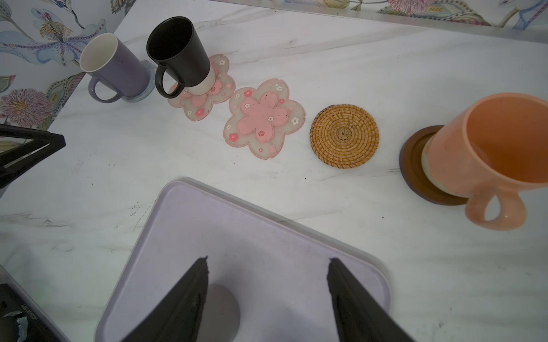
1. To bring the peach-orange mug within the gripper's grasp, should the gripper travel toward the camera image's left side?
no
2. In photo terms, if a rope tied to the peach-orange mug is pulled leftwards, does the peach-orange mug move toward the centre or away from the centre?
toward the centre
